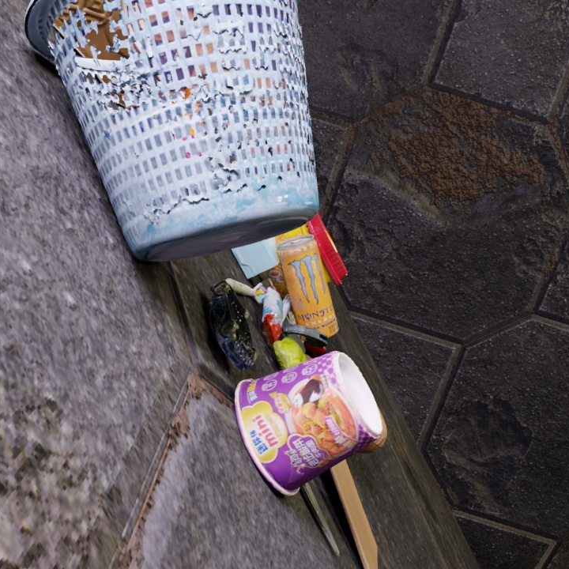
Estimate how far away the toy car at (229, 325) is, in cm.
69.6
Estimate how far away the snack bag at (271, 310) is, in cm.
95.0
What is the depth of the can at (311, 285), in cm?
103.3
